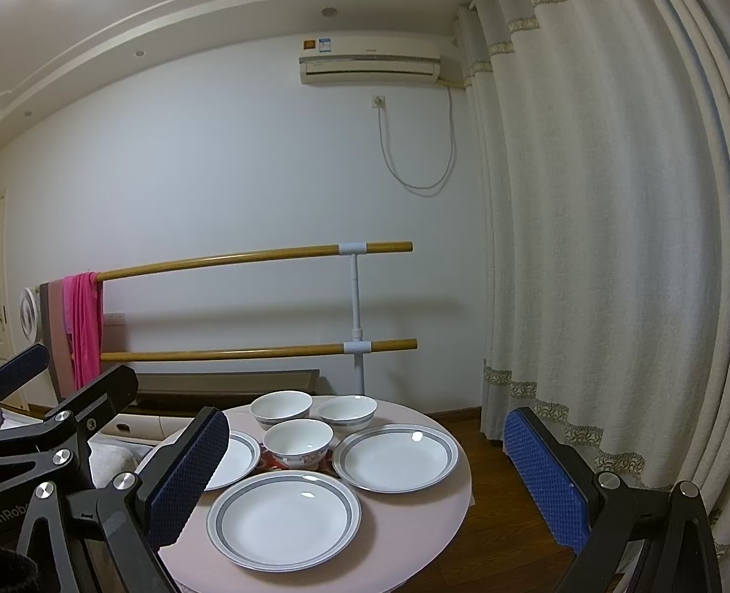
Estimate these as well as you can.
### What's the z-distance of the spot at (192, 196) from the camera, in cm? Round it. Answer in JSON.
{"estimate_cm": 163}

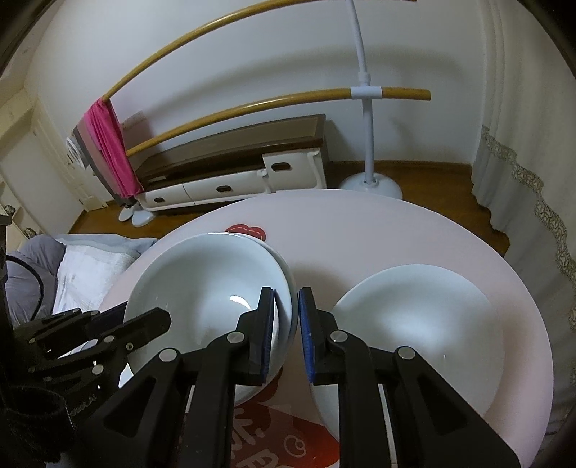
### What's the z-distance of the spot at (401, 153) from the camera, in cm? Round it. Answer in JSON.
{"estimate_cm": 115}

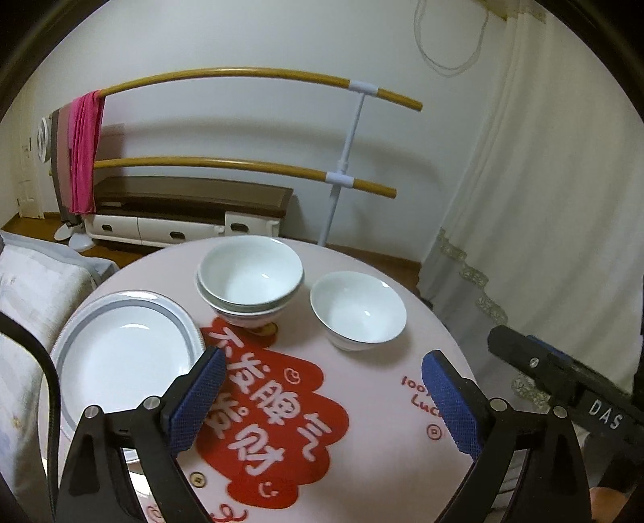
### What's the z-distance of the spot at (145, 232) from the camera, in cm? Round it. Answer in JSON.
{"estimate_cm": 112}

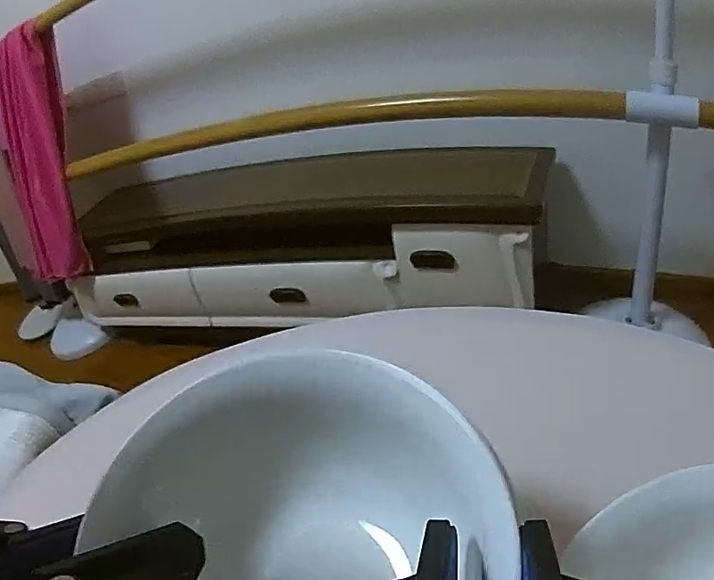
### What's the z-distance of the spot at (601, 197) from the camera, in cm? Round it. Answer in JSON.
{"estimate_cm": 121}

